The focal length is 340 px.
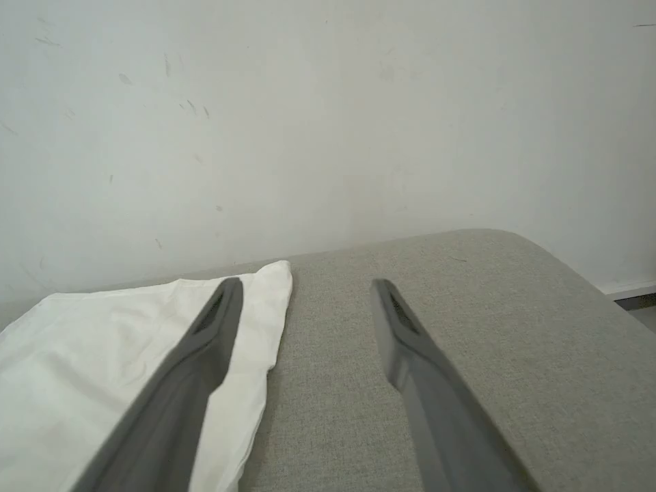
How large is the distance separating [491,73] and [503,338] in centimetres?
39.1

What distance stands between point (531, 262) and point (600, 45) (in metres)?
0.349

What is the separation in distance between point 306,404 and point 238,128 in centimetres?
39.9

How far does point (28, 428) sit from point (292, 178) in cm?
43.4

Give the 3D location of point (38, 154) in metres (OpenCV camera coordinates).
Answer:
(-0.444, -0.141, 0.479)

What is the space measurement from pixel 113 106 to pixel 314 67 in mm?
292

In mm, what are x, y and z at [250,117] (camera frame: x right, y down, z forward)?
(-115, -190, 489)

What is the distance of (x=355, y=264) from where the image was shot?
1.430 ft

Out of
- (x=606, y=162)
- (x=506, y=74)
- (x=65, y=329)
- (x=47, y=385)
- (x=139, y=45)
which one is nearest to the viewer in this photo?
(x=47, y=385)

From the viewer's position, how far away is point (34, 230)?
545 millimetres

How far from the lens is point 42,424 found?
0.256 meters

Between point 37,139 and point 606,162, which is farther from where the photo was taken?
point 606,162

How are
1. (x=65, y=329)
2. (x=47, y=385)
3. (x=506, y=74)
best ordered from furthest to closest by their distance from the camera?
(x=506, y=74)
(x=65, y=329)
(x=47, y=385)

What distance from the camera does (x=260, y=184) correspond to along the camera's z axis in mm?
546

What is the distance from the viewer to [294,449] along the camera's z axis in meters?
0.230

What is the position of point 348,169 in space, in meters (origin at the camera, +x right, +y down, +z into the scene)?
(0.031, -0.125, 0.549)

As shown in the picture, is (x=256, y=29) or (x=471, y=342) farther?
(x=256, y=29)

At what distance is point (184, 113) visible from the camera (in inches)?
18.69

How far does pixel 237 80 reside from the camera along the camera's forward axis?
0.462 m

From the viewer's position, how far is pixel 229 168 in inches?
20.71

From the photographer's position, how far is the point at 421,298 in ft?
1.176

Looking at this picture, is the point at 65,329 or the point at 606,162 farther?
the point at 606,162

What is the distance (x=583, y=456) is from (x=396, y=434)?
0.385 feet
